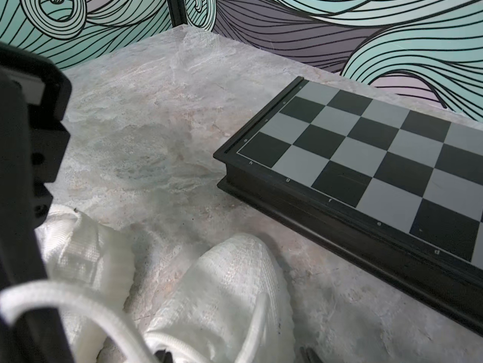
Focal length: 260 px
To face the chessboard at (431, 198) head-on, the hand should translate 0.145 m to the right and 0.015 m up.
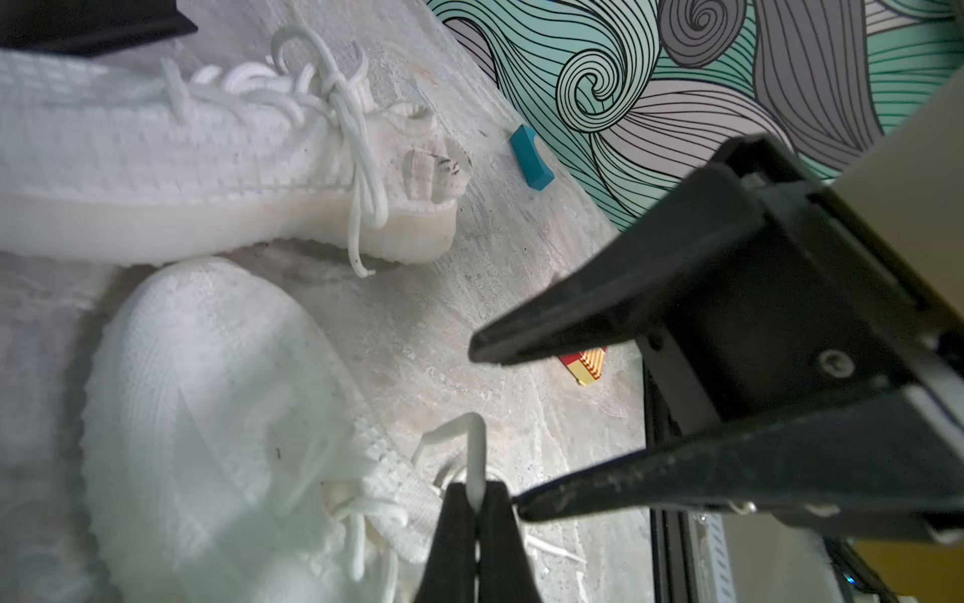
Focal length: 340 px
To face the small blue block head-on, the hand should translate 0.078 m to the right and 0.038 m up.
